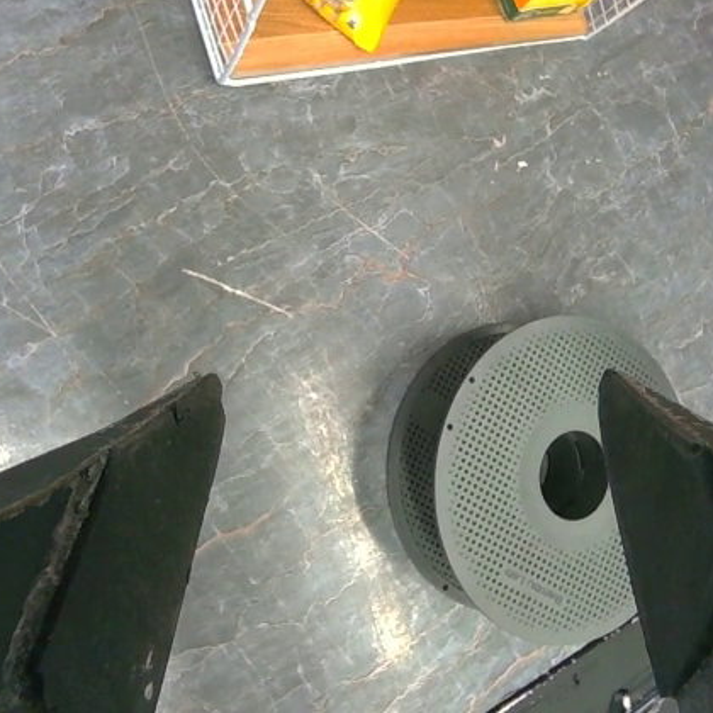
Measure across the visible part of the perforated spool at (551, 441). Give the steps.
Physical size ≈ 18.9 cm
Opposite edges: (517, 633), (574, 317)
Size in the image = √((574 − 517)² + (633 − 317)²) = 321 px
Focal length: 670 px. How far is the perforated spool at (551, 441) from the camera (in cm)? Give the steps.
Depth = focal length × physical size ÷ size in the image = 670 × 18.9 ÷ 321 = 39.4 cm
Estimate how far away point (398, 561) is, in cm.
42.3
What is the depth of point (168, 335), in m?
0.374
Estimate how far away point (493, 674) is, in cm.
44.5
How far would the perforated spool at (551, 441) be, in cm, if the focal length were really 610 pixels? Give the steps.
Depth = focal length × physical size ÷ size in the image = 610 × 18.9 ÷ 321 = 35.9 cm
